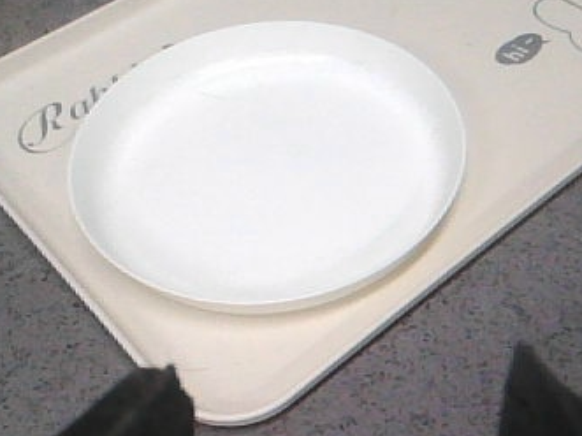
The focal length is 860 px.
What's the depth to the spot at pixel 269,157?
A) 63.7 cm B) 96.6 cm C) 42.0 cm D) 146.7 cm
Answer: C) 42.0 cm
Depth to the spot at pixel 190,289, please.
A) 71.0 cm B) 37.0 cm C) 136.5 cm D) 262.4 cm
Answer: B) 37.0 cm
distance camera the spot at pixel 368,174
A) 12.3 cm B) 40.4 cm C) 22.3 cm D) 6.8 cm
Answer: B) 40.4 cm
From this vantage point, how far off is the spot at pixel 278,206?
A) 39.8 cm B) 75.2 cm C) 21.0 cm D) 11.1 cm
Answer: A) 39.8 cm
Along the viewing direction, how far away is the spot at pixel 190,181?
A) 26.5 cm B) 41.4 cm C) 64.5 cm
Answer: B) 41.4 cm
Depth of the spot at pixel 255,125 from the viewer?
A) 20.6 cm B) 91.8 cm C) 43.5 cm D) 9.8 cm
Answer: C) 43.5 cm
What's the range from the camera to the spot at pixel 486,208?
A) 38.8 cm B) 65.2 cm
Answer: A) 38.8 cm
